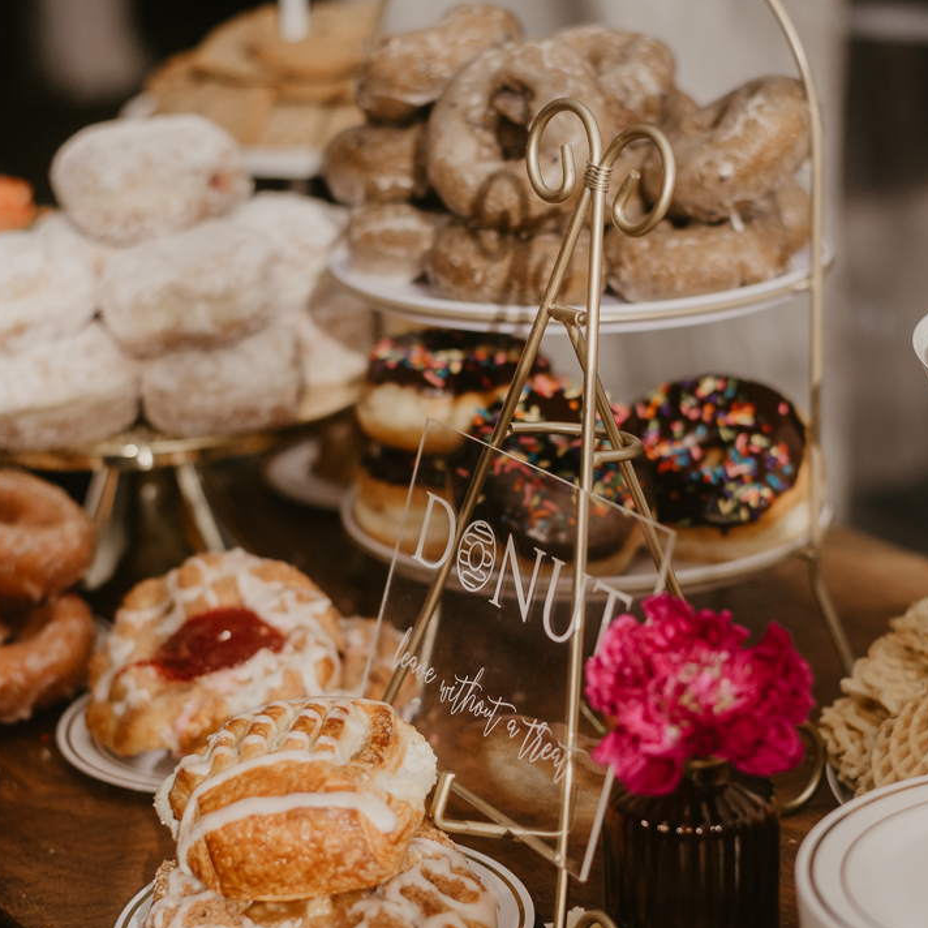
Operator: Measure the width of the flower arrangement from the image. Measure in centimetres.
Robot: 9.2
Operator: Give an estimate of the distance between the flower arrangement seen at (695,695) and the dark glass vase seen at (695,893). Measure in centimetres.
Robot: 9.1
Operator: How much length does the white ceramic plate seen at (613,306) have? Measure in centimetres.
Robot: 26.3
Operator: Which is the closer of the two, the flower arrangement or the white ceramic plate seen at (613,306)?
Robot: flower arrangement
